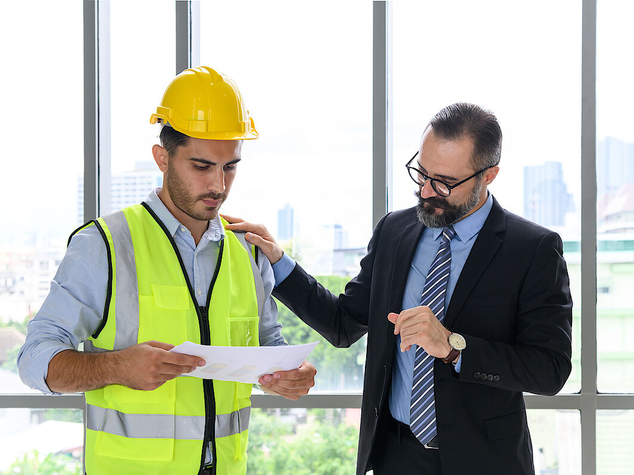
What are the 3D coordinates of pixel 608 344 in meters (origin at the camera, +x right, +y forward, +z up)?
(1.32, 2.46, -0.49)

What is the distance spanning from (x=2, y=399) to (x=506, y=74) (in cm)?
277

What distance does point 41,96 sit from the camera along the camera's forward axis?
260 centimetres

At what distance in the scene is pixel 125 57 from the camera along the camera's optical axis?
2573mm

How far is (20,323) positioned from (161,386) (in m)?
1.45

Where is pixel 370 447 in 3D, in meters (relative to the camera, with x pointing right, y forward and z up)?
(0.17, 1.76, -0.68)

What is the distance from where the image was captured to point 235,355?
134 cm

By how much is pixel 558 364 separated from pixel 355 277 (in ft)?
2.57

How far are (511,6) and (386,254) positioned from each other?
140 cm

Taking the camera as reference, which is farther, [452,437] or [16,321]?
[16,321]

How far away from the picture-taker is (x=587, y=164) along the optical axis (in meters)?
2.42

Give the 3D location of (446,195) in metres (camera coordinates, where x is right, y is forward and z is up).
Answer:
(0.42, 1.77, 0.14)

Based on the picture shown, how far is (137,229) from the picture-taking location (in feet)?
5.11

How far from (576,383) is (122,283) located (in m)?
2.04

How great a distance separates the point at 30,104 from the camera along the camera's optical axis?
102 inches

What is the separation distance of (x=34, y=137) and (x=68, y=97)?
249 mm

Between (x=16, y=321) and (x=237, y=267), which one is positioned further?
(x=16, y=321)

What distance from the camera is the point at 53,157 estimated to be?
2.60 m

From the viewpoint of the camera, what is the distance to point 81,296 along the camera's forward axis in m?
1.45

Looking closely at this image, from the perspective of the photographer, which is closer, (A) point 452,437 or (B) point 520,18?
(A) point 452,437

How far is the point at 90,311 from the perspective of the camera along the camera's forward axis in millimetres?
1458
